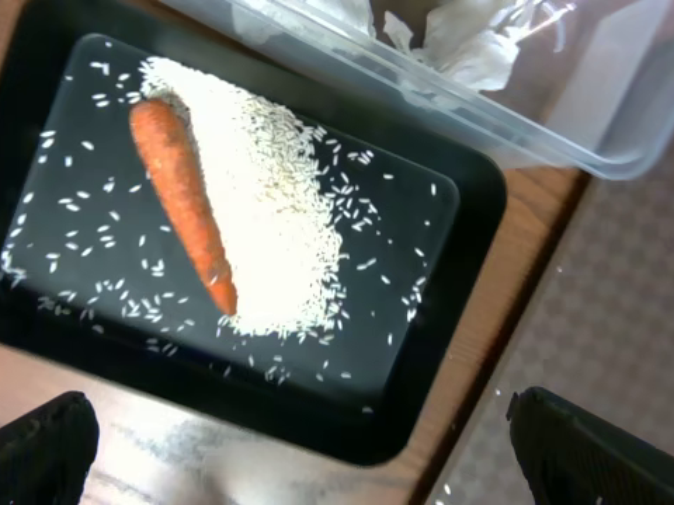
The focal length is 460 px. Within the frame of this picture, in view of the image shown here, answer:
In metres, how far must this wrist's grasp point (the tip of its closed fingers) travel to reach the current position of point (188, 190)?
0.183

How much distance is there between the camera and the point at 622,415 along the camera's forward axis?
12.77 inches

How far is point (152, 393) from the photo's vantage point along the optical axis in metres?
0.238

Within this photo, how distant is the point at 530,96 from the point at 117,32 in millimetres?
253

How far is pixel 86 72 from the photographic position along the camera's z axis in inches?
9.99

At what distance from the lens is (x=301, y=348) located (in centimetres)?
28.7

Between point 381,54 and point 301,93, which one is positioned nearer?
point 381,54

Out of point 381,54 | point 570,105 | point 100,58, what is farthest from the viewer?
point 570,105

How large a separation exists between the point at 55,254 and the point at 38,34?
121mm

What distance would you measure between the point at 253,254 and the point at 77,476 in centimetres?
19.2

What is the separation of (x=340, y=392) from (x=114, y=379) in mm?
136

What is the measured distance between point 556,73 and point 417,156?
0.106 m

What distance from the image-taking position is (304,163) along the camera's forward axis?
0.277 metres

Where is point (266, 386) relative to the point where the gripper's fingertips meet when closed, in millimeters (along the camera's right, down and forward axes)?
(-36, 51, 190)

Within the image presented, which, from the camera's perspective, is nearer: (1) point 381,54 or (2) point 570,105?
(1) point 381,54

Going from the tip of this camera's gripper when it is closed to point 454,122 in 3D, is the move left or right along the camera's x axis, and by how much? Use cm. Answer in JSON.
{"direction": "right", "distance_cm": 6.6}

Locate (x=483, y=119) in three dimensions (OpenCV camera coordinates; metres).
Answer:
(0.062, -0.057, 0.201)

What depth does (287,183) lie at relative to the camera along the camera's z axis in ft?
0.904

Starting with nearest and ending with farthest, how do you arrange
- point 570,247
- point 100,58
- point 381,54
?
point 381,54, point 100,58, point 570,247

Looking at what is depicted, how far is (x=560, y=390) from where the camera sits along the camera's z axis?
1.036ft

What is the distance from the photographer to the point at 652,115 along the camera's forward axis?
0.209 meters

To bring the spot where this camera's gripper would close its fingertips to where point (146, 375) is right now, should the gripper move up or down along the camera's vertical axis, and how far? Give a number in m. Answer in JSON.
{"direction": "down", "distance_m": 0.036}

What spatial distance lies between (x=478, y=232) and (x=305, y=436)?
15.6 cm

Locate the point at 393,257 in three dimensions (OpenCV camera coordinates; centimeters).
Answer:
(3.5, 0.3, 29.1)

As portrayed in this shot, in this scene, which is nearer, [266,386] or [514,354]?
[266,386]

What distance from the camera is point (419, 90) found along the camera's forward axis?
206 millimetres

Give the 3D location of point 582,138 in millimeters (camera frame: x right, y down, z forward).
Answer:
(128, -60, 249)
